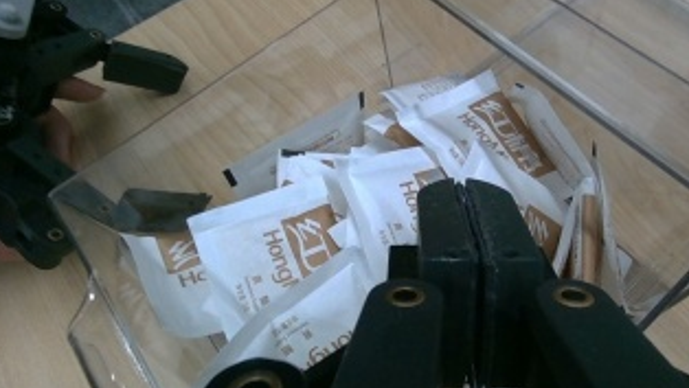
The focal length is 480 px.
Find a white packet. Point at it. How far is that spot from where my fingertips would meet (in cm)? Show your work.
Where the fingertips would meet: pixel (456, 215), depth ≈ 11.2 cm
White packet: pixel (266, 242), depth ≈ 16.7 cm
Forward = object depth − fingertip depth = 16.7 − 11.2 = 5.5 cm
Right of the fingertips ≈ -6.2 cm
Down from the fingertips ≈ 1.2 cm
Distance = √(forward² + right² + down²) = √(5.5² + (-6.2)² + 1.2²) = 8.4 cm
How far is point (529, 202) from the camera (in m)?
0.174
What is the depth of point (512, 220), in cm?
9.4
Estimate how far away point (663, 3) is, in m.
0.292
